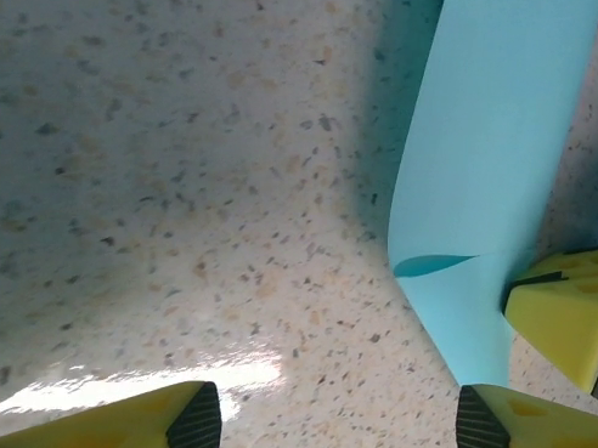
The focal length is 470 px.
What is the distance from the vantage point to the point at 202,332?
0.416ft

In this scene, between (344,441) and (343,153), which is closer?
(343,153)

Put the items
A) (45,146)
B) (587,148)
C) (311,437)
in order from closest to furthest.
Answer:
1. (45,146)
2. (311,437)
3. (587,148)

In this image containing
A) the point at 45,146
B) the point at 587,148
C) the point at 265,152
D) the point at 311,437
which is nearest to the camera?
the point at 45,146

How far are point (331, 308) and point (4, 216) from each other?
0.09 m

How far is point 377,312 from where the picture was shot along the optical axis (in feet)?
0.52

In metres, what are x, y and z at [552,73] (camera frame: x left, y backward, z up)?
(-0.088, -0.159, 0.053)

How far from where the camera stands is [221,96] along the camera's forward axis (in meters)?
0.12

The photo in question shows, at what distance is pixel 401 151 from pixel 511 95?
4.3 cm

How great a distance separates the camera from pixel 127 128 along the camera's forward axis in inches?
4.24

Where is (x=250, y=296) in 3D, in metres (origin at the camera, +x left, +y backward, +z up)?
(0.013, -0.132, -0.020)

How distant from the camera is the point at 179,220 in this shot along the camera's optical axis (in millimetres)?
118

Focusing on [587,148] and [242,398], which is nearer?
[242,398]

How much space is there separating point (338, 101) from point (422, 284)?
6.6 cm

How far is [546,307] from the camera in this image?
6.50 inches

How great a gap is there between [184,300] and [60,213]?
0.04 meters

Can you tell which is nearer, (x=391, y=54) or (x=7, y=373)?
(x=7, y=373)

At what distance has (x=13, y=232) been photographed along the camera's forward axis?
101 mm

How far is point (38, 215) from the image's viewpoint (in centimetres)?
10.3

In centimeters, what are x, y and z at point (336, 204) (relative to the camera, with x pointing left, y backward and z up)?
(-1.1, -14.0, 0.6)

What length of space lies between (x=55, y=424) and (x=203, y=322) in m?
0.05

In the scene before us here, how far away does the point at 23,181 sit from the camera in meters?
0.10
